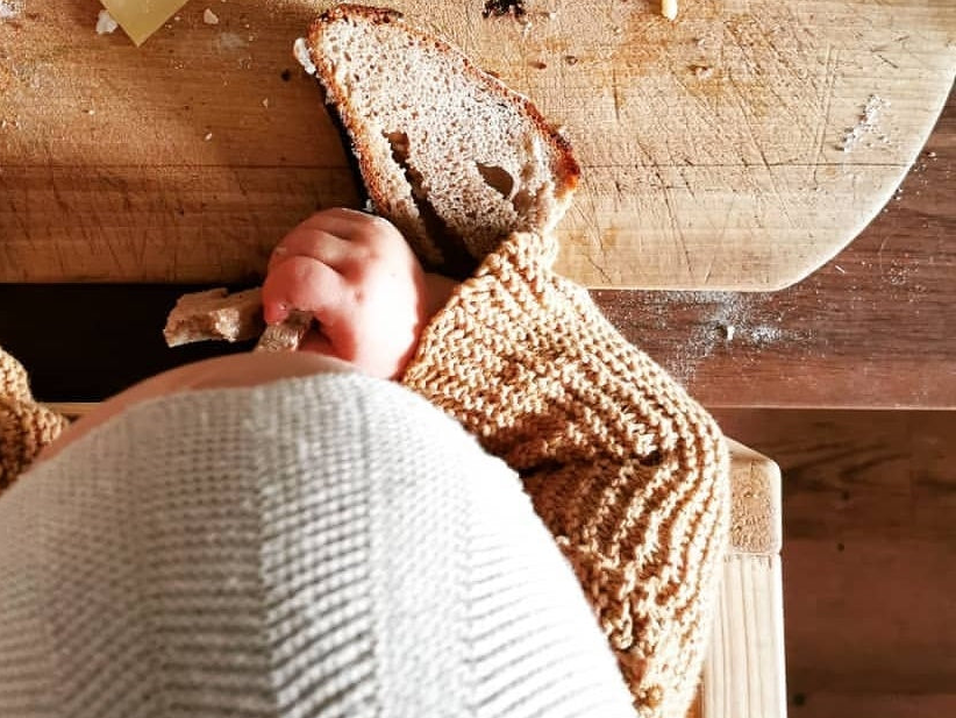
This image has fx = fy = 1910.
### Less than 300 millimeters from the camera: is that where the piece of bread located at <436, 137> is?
no

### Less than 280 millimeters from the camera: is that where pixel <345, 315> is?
no

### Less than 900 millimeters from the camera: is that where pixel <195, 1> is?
yes

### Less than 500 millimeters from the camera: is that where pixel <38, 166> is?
no

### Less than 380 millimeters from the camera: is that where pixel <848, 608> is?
no

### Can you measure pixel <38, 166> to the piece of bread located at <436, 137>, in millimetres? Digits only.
142

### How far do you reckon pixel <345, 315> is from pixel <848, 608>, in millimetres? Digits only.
334

